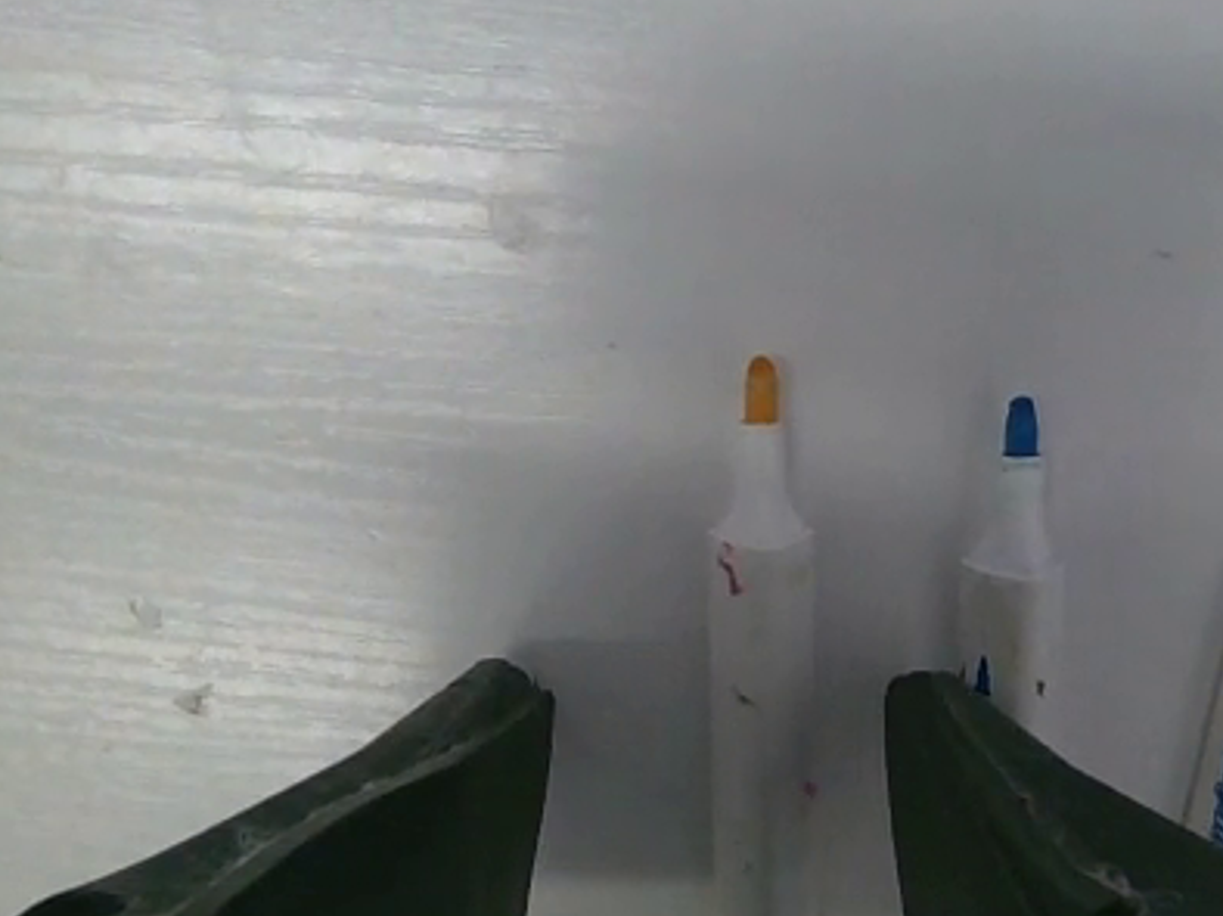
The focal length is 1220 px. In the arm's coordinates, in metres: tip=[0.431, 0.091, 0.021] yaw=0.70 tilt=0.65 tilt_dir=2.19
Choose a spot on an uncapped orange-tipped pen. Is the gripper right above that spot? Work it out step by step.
Uncapped orange-tipped pen: at (762, 796)
Where the gripper would land: (712, 681)
Gap right in the picture: about 0.006 m
Gap up in the picture: about -0.014 m
Picture right, in the arm's axes = (cos(yaw), sin(yaw)) = (cos(0.70), sin(0.70)) = (0.765, 0.644)
Picture up, in the arm's axes = (-sin(yaw), cos(yaw)) = (-0.644, 0.765)
Move = gap right * picture right + gap up * picture up = 0.006 * (0.765, 0.644) + (-0.014) * (-0.644, 0.765) = (0.014, -0.007) m
Target = tip + move = (0.431, 0.091) + (0.014, -0.007) = (0.445, 0.084) m
Distance to move = sqrt(0.014^2 + (-0.007)^2) = 0.016 m
Lined up (within 0.02 m)? 0.016 < 0.02, so yes
